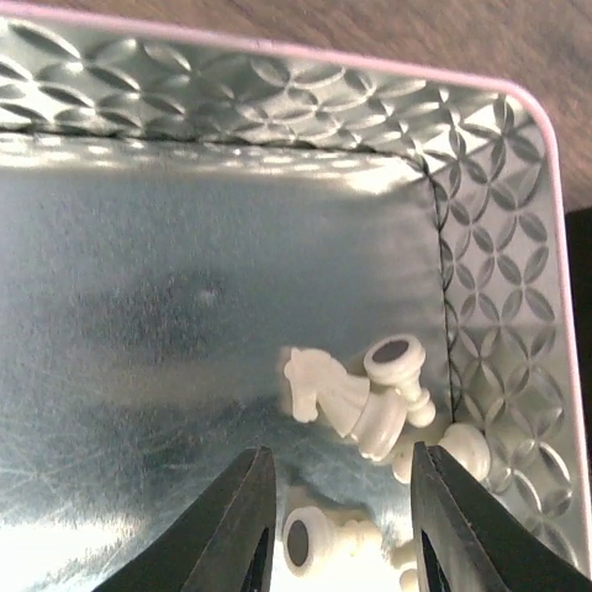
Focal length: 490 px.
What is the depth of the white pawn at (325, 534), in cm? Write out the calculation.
True size ≈ 2.2 cm
Edges: (284, 550), (364, 520)
Apparent size = √((364 - 284)² + (550 - 520)²) = 85 px
Depth = focal length · true size / apparent size = 490 · 2.2 / 85 = 12.7 cm
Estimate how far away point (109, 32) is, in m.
0.072
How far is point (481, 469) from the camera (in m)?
0.125
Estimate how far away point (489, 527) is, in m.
0.063
